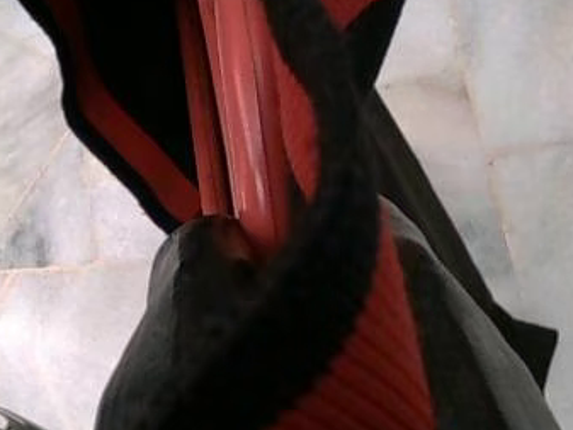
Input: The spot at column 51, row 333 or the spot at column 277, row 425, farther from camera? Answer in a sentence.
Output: When the spot at column 51, row 333 and the spot at column 277, row 425 are compared by camera distance, the farther is the spot at column 51, row 333.
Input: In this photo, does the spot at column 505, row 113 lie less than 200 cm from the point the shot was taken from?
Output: yep
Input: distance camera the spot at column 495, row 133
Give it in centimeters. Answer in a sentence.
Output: Relative to the camera, the spot at column 495, row 133 sits at a depth of 81.9 cm.
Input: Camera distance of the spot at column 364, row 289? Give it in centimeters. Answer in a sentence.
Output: Seen from the camera, the spot at column 364, row 289 lies at a depth of 7.2 cm.
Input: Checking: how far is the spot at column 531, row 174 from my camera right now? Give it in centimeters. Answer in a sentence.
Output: Seen from the camera, the spot at column 531, row 174 lies at a depth of 79.3 cm.
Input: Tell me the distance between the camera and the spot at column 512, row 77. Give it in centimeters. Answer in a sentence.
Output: The spot at column 512, row 77 lies at roughly 83.9 cm from the camera.
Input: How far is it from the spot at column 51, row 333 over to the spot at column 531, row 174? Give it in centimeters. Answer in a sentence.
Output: As the crow flies, the spot at column 51, row 333 to the spot at column 531, row 174 is 60.7 cm.
